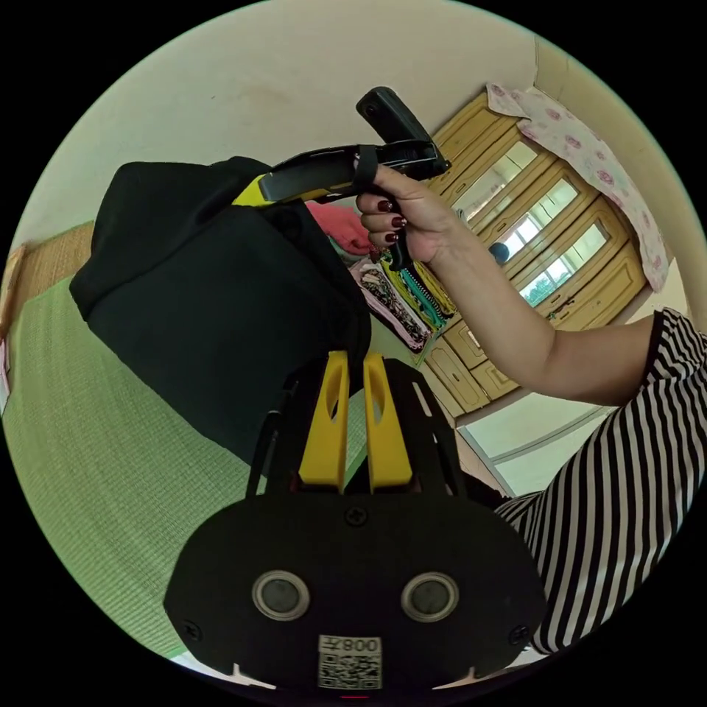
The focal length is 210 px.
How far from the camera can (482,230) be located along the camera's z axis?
113.8cm

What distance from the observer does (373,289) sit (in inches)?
30.58

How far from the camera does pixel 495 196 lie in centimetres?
96.8

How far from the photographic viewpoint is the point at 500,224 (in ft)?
3.452

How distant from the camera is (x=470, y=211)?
110.8 centimetres

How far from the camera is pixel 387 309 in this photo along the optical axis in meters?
0.778

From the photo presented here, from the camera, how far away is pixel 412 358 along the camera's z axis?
0.777 meters

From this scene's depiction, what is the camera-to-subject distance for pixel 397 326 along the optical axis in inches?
30.73

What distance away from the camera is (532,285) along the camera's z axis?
3.723 ft

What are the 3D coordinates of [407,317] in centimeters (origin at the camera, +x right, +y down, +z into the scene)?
(19.7, -16.2, 76.6)
